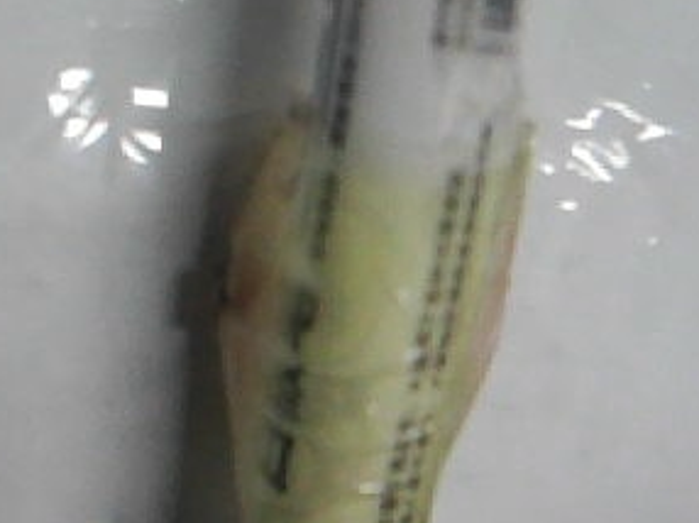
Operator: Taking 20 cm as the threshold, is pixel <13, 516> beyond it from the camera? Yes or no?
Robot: no
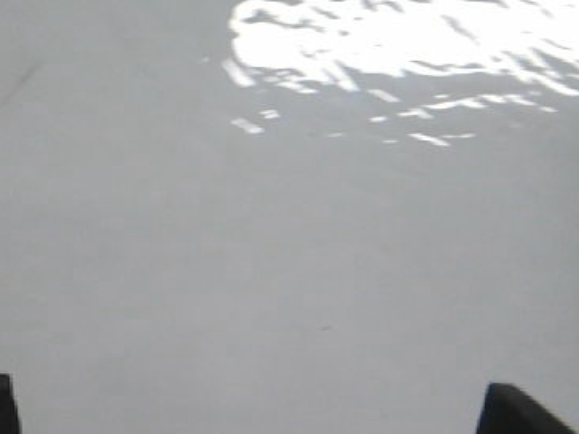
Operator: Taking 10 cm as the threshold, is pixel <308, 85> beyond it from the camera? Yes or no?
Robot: yes
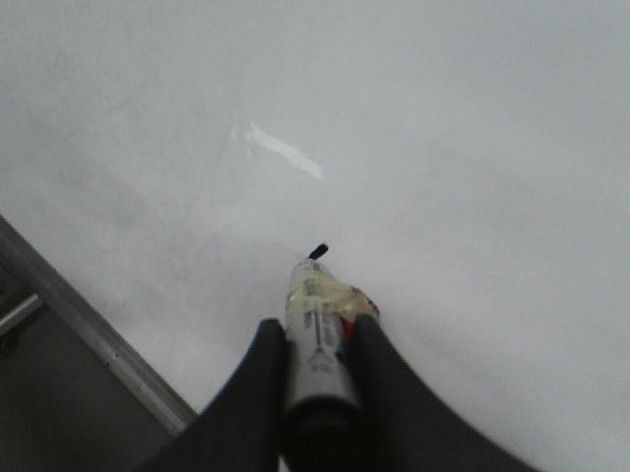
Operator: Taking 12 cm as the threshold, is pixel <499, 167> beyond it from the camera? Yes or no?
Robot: yes
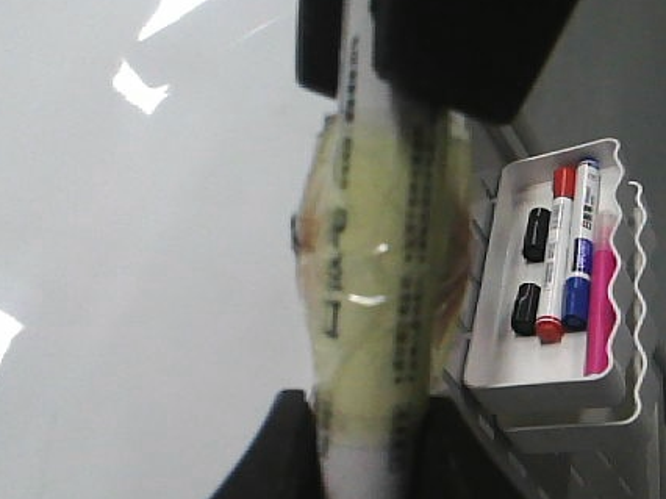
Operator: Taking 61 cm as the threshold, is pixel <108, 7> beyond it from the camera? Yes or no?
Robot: no
